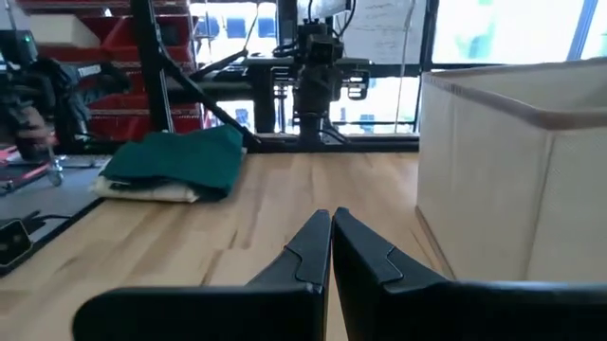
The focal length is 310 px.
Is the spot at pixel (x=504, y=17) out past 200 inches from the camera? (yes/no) no
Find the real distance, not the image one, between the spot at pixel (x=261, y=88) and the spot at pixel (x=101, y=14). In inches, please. Measured in 3D, the distance from the spot at pixel (x=261, y=88) to the spot at pixel (x=101, y=14) is 72.5 inches.
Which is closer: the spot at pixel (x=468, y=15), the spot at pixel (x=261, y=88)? Of the spot at pixel (x=468, y=15) and the spot at pixel (x=261, y=88), the one in front from the camera's view is the spot at pixel (x=261, y=88).
